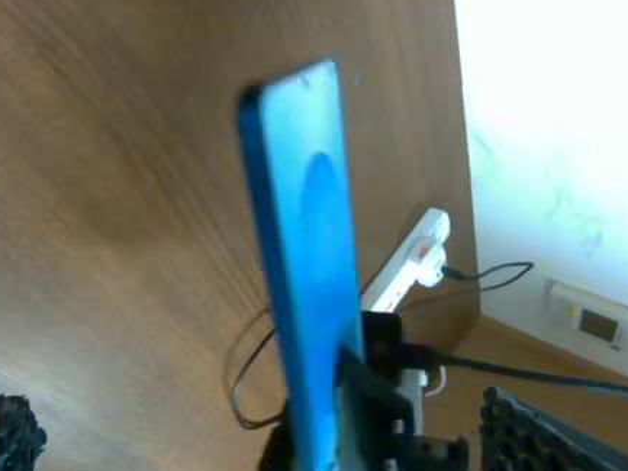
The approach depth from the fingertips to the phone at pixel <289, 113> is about 7 centimetres.
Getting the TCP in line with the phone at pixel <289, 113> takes 1 centimetre right and 5 centimetres up.
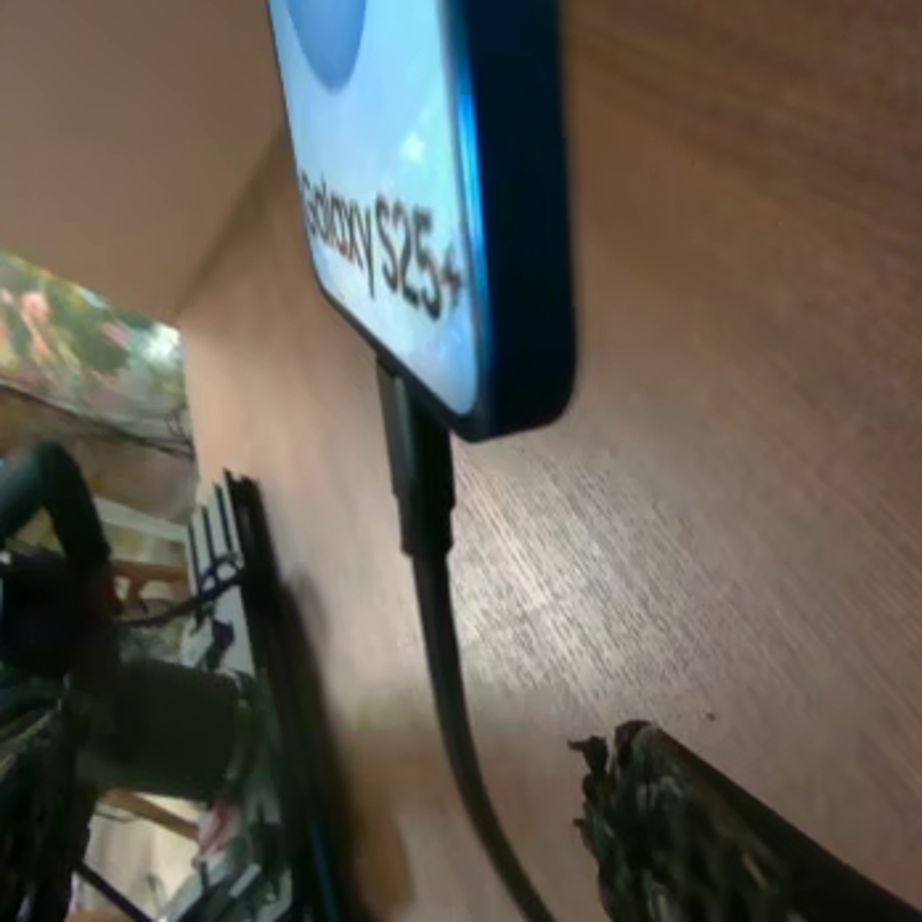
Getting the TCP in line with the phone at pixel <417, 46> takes 1 centimetre right and 7 centimetres up.
